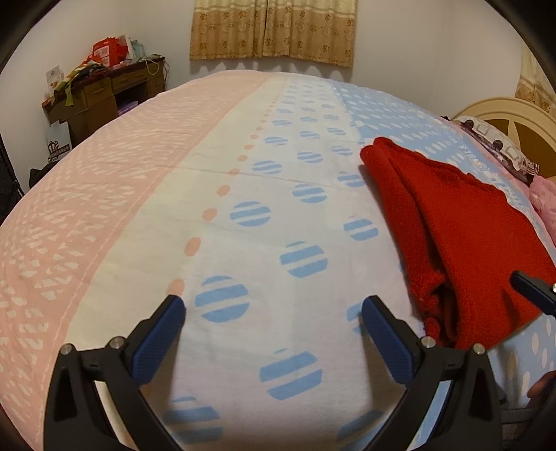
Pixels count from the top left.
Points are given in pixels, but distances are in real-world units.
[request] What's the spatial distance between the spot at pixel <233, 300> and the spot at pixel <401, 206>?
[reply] It's about 0.143 metres.
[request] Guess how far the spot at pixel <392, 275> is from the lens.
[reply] 0.131 metres.
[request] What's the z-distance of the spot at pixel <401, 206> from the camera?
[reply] Looks like 0.146 metres.
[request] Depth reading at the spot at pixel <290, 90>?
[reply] Around 0.508 metres.
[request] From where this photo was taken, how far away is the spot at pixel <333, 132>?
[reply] Close to 0.291 metres.
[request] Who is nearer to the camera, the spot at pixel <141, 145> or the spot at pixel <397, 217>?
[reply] The spot at pixel <397, 217> is nearer.
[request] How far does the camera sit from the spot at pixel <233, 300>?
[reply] I'd say 0.112 metres.
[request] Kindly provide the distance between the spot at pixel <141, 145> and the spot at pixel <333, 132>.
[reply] ~0.283 metres
